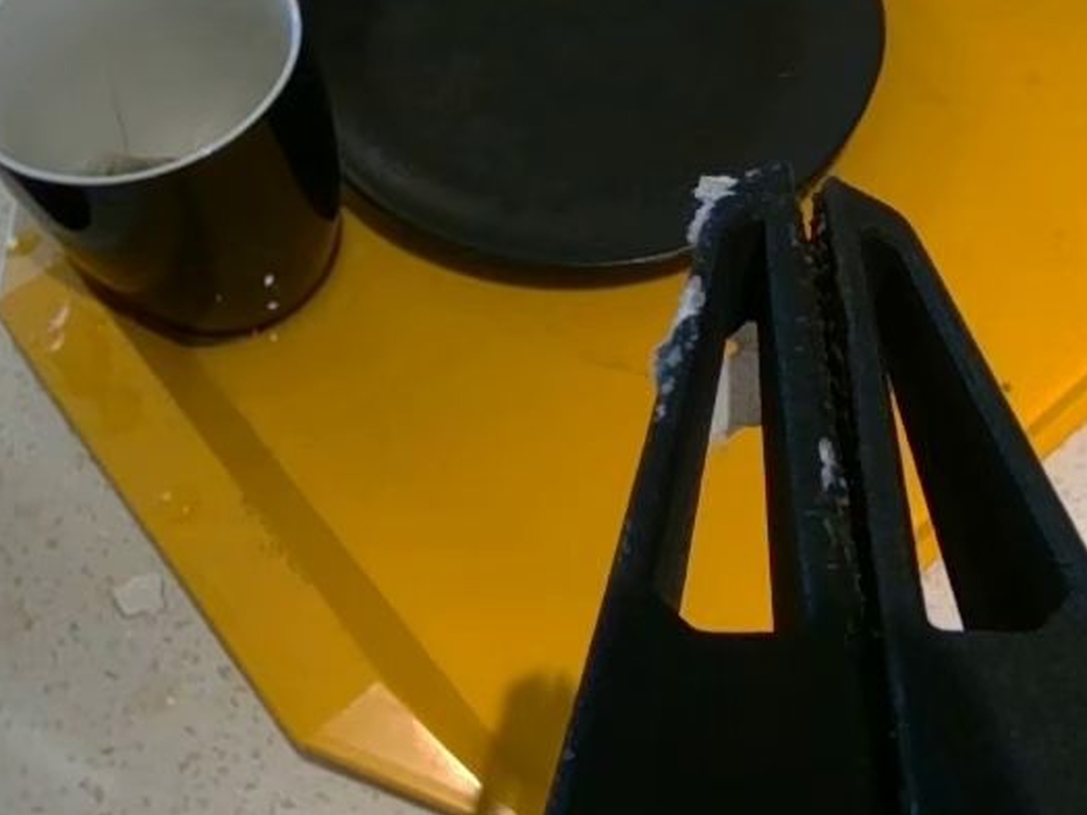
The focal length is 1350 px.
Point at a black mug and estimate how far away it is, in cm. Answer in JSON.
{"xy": [140, 96], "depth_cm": 40.5}
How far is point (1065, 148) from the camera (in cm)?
45.8
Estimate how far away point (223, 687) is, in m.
0.363
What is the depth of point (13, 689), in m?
0.364
